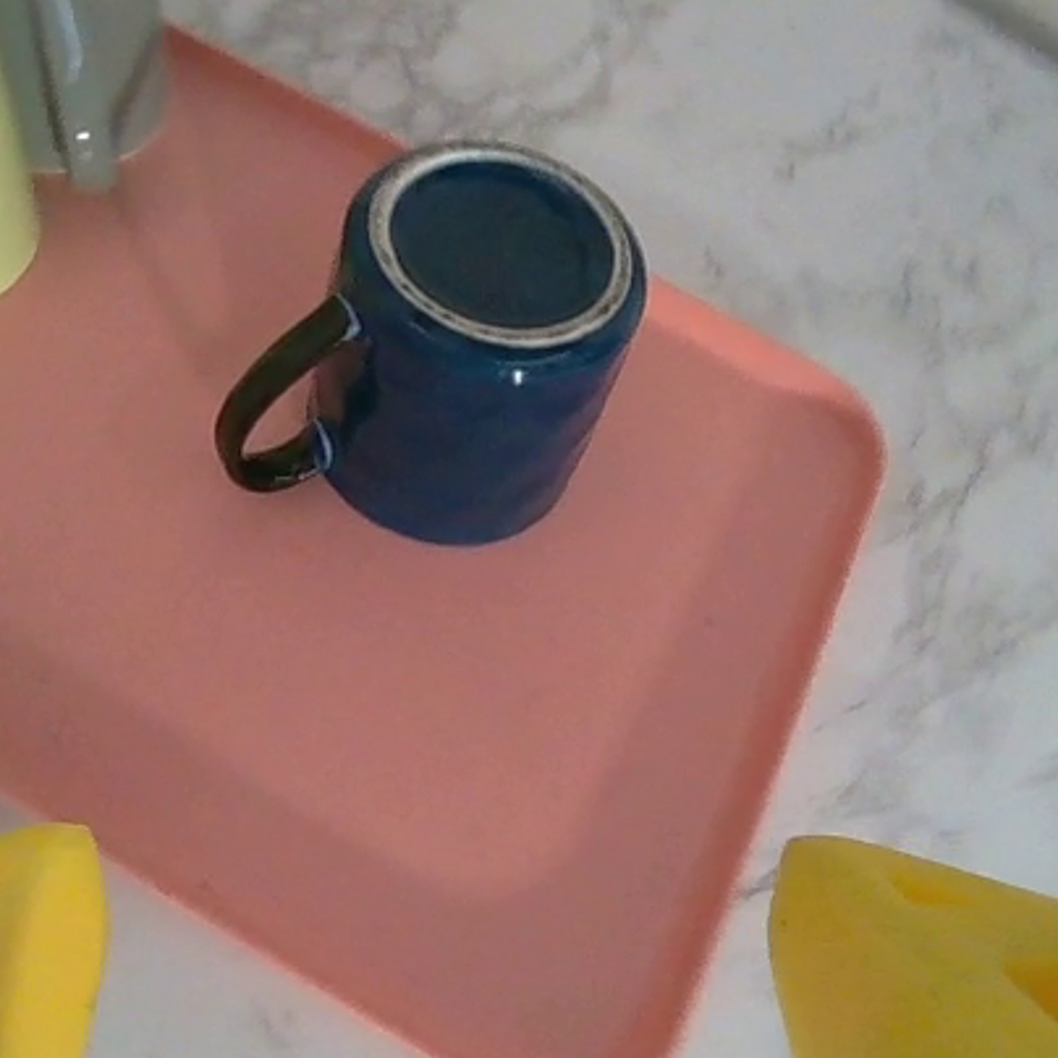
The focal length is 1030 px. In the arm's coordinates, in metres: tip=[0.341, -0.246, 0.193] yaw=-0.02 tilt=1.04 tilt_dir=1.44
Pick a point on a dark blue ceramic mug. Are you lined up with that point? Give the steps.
Dark blue ceramic mug: pixel (472, 362)
Going straight down, the gripper lands at: (307, 1045)
Offset right in the image ≈ 0.025 m
Offset up in the image ≈ 0.147 m
Image right, in the arm's axes = (cos(yaw), sin(yaw)) = (cos(-0.02), sin(-0.02)) = (1.000, -0.020)
Image up, in the arm's axes = (-sin(yaw), cos(yaw)) = (0.020, 1.000)
Move = offset right · image right + offset up · image up = 0.025 · (1.000, -0.020) + 0.147 · (0.020, 1.000) = (0.028, 0.146) m
New position = tip + move = (0.341, -0.246) + (0.028, 0.146) = (0.369, -0.100) m
Distance to move = √(0.028² + 0.146²) = 0.149 m
Lined up (within 0.02 m)? 0.149 ≥ 0.02, so no
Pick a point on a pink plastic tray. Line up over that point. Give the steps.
Pink plastic tray: pixel (383, 807)
Going straight down, the gripper lands at: (307, 1045)
Offset right in the image ≈ 0.017 m
Offset up in the image ≈ 0.059 m
Image right, in the arm's axes = (cos(yaw), sin(yaw)) = (cos(-0.02), sin(-0.02)) = (1.000, -0.020)
Image up, in the arm's axes = (-sin(yaw), cos(yaw)) = (0.020, 1.000)
Move = offset right · image right + offset up · image up = 0.017 · (1.000, -0.020) + 0.059 · (0.020, 1.000) = (0.018, 0.059) m
New position = tip + move = (0.341, -0.246) + (0.018, 0.059) = (0.359, -0.187) m
Distance to move = √(0.018² + 0.059²) = 0.062 m
Lined up to begin with (within 0.02 m)? 0.062 ≥ 0.02, so no
